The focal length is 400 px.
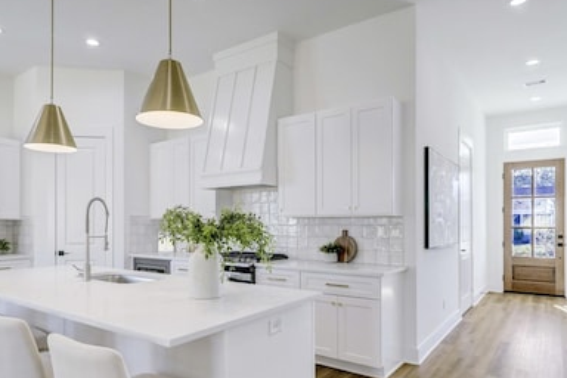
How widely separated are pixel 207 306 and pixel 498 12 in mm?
3848

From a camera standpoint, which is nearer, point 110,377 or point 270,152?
point 110,377

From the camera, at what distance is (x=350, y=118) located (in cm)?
380

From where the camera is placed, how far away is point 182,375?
69.4 inches

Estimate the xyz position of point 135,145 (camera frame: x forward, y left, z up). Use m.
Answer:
(5.36, 1.97, 0.56)

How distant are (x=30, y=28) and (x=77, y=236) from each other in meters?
2.37

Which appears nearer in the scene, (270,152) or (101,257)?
(270,152)

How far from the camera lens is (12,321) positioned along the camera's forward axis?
166 cm

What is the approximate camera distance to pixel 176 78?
227cm

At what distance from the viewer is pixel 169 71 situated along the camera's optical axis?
2258 mm

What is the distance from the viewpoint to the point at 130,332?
143 centimetres

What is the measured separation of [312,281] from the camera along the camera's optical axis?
359 cm

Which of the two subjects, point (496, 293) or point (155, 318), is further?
point (496, 293)

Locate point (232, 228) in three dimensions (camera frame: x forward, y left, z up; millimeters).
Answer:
(1983, 256, -200)

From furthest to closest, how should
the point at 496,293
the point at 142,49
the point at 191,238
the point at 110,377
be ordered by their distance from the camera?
1. the point at 496,293
2. the point at 142,49
3. the point at 191,238
4. the point at 110,377

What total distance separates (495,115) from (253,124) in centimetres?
518

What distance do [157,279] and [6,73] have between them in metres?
4.33

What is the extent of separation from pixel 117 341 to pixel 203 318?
799 mm

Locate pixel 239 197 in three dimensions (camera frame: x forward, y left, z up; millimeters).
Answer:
(4918, 539, -115)

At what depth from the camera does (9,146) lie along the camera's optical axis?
16.7 feet

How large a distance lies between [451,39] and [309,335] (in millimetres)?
3717

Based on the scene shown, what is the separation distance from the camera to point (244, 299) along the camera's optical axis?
2012mm

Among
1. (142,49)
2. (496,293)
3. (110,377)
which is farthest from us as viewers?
(496,293)
